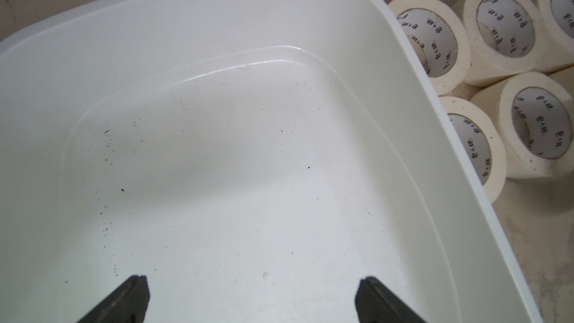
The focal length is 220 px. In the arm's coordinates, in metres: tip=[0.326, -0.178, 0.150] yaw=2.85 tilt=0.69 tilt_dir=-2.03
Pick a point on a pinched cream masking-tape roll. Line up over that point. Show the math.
Pinched cream masking-tape roll: pixel (473, 125)
Spot straight below the gripper: (238, 244)
Gap right in the image ≈ 0.257 m
Gap up in the image ≈ 0.116 m
Image right, in the arm's axes = (cos(yaw), sin(yaw)) = (cos(2.85), sin(2.85)) = (-0.958, 0.287)
Image up, in the arm's axes = (-sin(yaw), cos(yaw)) = (-0.287, -0.958)
Move = gap right × image right + gap up × image up = 0.257 × (-0.958, 0.287) + 0.116 × (-0.287, -0.958) = (-0.279, -0.037) m
New position = tip + move = (0.326, -0.178) + (-0.279, -0.037) = (0.047, -0.215) m
Distance to move = √((-0.279)² + (-0.037)²) = 0.281 m
Lined up to begin with (within 0.02 m)? 0.281 ≥ 0.02, so no
